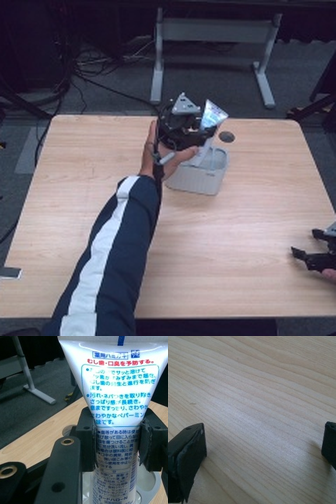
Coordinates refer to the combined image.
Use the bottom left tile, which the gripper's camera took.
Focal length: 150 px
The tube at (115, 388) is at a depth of 8.5 cm.
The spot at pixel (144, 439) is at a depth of 8.5 cm.
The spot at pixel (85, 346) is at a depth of 8.4 cm.
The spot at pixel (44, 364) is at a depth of 230.6 cm.
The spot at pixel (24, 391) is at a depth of 177.5 cm.
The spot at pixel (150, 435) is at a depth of 7.7 cm.
